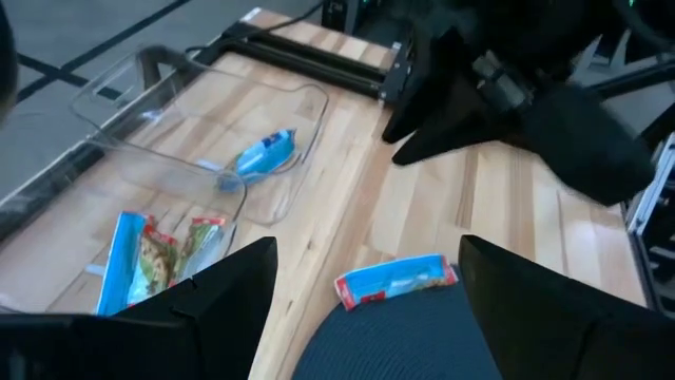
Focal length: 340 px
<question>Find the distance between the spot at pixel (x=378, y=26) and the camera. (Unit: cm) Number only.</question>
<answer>230</answer>
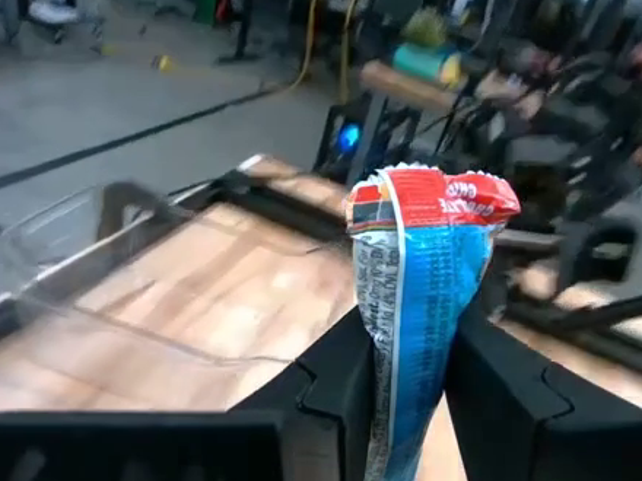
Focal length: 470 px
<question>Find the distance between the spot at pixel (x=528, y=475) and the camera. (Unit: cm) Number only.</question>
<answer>6</answer>
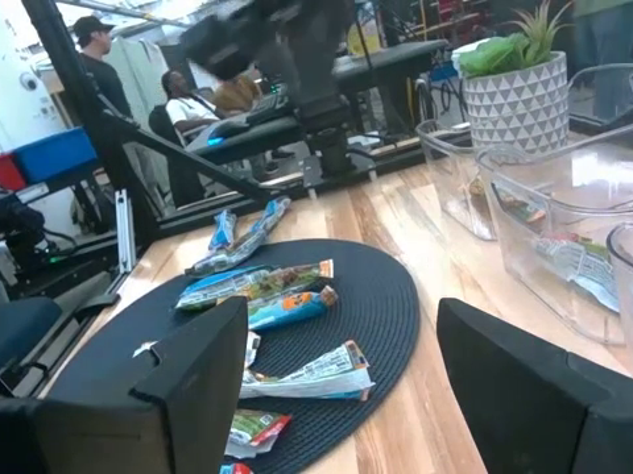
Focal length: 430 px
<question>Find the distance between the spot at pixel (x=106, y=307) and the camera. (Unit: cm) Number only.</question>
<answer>59</answer>
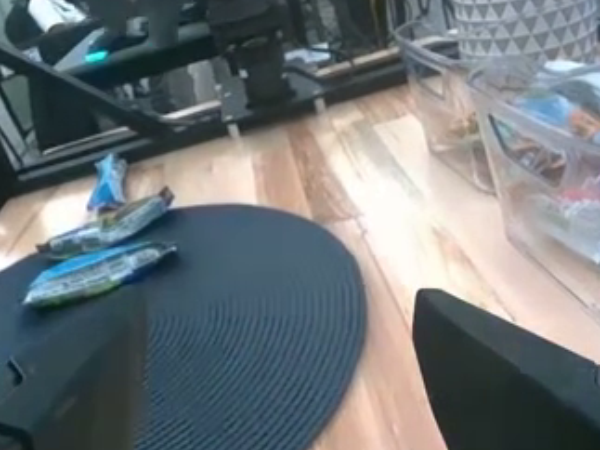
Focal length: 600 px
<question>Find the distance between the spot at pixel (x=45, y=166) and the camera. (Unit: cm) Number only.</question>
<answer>77</answer>
